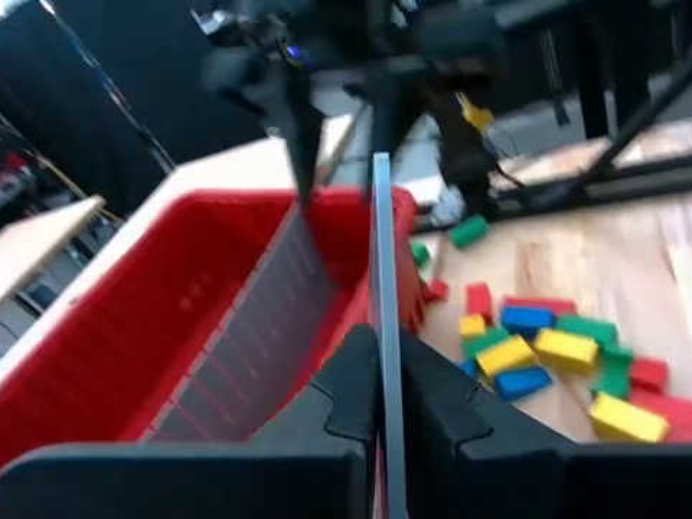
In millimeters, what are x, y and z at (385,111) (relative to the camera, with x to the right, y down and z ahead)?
(23, -85, 269)

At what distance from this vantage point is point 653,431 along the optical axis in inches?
17.20

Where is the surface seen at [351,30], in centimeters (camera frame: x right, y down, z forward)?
(0.3, -13.2, 27.1)

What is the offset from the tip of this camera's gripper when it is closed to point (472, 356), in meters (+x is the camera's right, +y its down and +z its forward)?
(0.150, 0.102, 0.478)

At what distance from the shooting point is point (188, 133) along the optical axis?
3451 mm

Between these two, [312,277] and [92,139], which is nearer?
[312,277]

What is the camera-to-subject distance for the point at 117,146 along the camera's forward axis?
360.7 cm

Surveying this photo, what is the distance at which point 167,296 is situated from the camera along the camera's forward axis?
0.77 meters

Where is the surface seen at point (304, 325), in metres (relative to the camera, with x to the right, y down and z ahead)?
(-0.062, 0.098, 0.698)

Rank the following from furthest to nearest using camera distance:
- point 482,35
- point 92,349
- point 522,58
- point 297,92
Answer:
1. point 522,58
2. point 92,349
3. point 297,92
4. point 482,35

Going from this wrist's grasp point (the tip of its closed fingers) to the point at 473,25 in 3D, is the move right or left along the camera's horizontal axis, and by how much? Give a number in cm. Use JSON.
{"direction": "right", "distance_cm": 5.7}

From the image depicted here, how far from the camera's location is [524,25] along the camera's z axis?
1.08 m

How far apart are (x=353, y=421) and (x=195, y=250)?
0.80 m

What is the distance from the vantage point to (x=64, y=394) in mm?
623

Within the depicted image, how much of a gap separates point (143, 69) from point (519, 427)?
3683 millimetres

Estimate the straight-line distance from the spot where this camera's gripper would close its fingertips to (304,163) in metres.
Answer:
0.21

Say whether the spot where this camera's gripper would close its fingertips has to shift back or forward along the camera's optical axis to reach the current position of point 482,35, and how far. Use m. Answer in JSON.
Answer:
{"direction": "forward", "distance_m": 0.130}

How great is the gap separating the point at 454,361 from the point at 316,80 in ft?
1.44

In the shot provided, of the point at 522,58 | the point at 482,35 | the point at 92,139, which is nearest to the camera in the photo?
the point at 482,35

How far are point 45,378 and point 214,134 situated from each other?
3097 millimetres

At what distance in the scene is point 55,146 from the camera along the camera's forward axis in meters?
3.64

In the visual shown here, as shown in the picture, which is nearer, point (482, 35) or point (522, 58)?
point (482, 35)

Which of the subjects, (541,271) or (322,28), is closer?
(322,28)

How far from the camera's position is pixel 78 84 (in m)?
3.30

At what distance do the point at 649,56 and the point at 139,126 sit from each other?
3.32m

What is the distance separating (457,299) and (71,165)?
156.24 inches

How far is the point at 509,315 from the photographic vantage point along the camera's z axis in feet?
1.99
